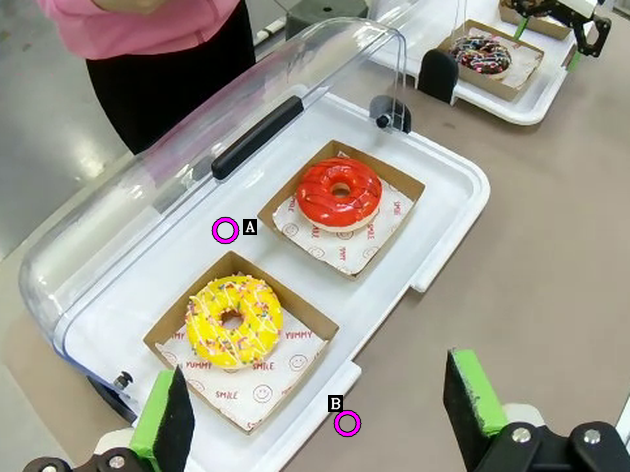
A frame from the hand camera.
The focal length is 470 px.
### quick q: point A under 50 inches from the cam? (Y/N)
Y

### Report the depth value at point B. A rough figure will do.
approximately 16 inches

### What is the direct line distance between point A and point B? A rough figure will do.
approximately 10 inches

